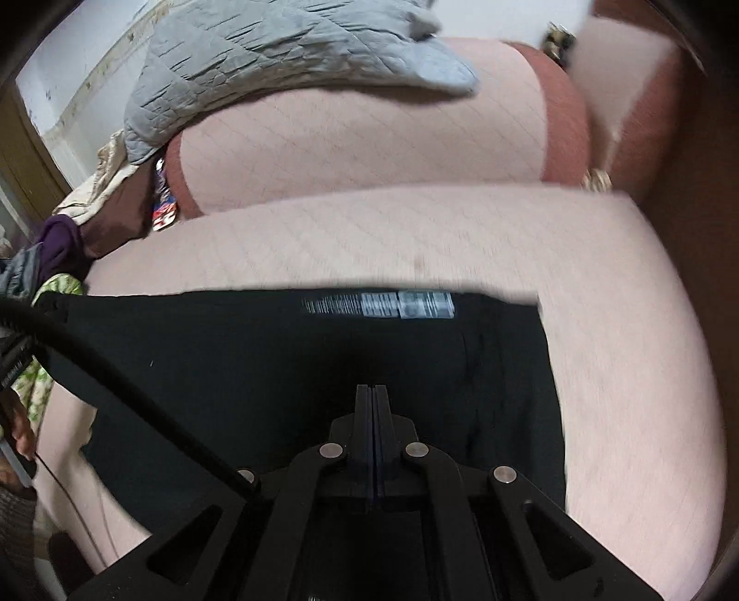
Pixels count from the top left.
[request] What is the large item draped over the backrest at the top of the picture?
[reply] A grey quilted cover or cushion
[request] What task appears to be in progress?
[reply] Probably folding or arranging a garment
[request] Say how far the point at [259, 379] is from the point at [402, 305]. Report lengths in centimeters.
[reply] Close to 12.8 cm.
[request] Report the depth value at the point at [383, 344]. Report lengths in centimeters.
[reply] Depth: 21.3 cm.
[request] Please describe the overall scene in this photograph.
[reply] A gripper is positioned over a pale pink sofa with reddish trim, on which a piece of black fabric with a whitish printed design is spread out. A grey quilted item lies over the backrest, and assorted cloths are piled at the left. Part of a person's hand is visible at the left edge, holding a dark device.
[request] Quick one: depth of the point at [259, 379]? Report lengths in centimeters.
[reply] Looks like 20.3 cm.
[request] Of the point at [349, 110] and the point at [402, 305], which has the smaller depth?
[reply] The closer one is the point at [402, 305].
